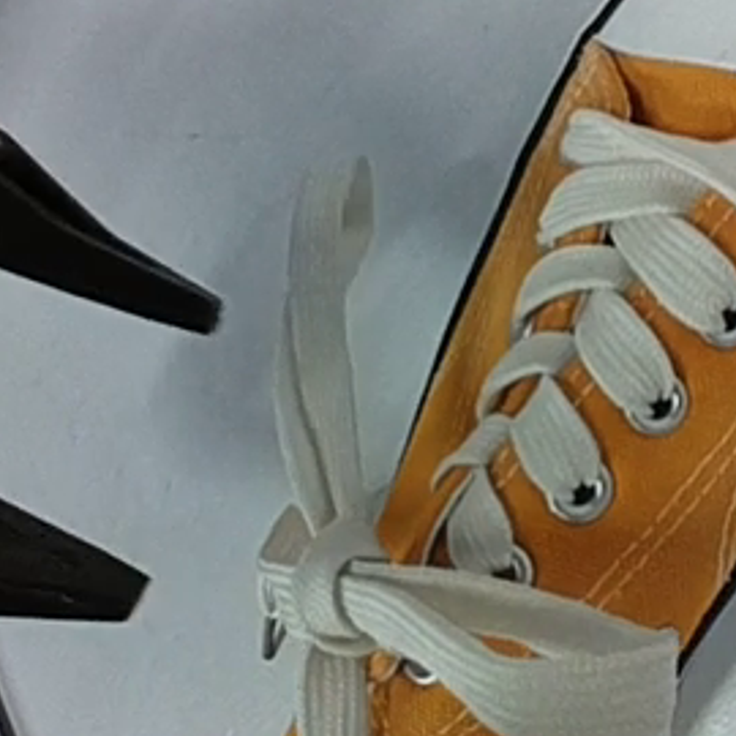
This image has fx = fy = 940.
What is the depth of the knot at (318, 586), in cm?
14.0
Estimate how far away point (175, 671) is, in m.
0.260
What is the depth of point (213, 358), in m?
0.269
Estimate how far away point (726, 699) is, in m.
0.173
